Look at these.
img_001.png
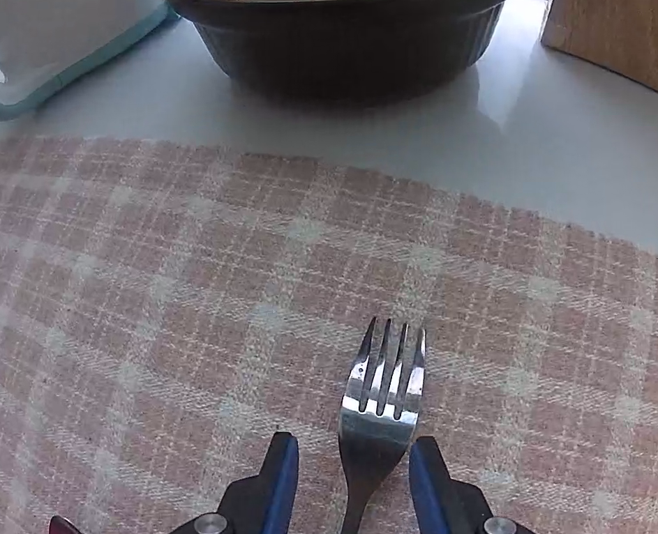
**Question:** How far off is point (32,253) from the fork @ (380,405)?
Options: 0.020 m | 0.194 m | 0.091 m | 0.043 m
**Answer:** 0.194 m

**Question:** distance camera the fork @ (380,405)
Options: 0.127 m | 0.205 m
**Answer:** 0.127 m

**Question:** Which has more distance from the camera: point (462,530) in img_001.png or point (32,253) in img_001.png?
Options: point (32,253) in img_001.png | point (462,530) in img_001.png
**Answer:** point (32,253) in img_001.png

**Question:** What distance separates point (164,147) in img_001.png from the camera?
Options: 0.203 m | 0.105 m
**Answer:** 0.203 m

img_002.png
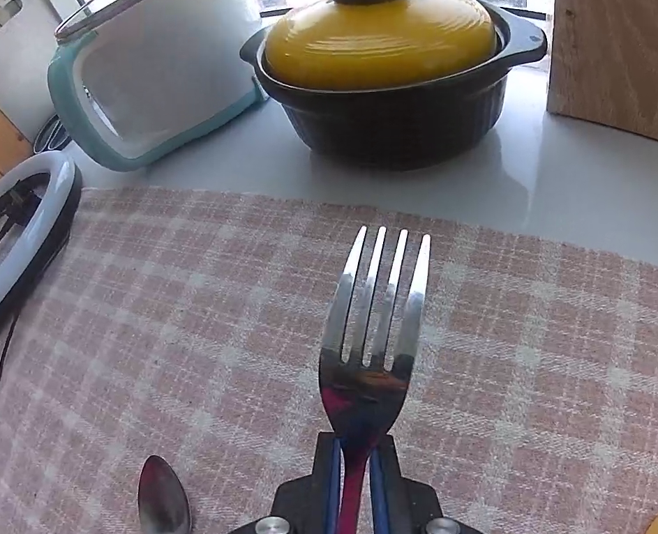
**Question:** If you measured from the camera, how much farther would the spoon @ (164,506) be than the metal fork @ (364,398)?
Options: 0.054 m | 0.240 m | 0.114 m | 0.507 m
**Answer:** 0.054 m

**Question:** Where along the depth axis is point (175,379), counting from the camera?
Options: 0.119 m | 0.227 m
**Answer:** 0.227 m

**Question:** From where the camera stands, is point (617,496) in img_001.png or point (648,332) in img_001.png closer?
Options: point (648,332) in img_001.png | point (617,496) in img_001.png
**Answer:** point (617,496) in img_001.png

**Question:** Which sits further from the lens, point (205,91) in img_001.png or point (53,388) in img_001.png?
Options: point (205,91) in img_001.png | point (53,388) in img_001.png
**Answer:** point (205,91) in img_001.png

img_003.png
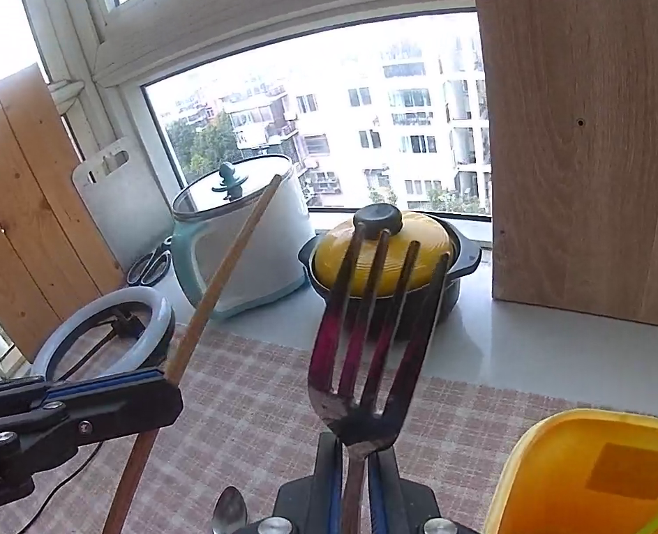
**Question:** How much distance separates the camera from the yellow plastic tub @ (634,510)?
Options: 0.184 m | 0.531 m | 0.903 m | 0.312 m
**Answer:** 0.184 m

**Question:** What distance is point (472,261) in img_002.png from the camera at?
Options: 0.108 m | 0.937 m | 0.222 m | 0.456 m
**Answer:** 0.222 m

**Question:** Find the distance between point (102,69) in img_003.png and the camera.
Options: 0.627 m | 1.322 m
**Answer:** 0.627 m

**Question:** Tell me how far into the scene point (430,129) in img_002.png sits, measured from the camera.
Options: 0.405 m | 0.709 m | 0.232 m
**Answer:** 0.232 m

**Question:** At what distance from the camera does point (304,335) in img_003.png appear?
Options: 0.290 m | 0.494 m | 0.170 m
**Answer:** 0.494 m

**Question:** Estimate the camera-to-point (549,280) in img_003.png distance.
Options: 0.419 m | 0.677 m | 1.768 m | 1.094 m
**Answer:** 0.419 m

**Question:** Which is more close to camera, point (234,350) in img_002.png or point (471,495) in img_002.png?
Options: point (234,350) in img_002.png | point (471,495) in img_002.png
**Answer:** point (471,495) in img_002.png

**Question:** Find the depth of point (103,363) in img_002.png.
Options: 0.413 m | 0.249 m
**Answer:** 0.249 m

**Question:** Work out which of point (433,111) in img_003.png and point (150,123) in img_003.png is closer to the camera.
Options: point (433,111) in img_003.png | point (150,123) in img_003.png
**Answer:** point (433,111) in img_003.png

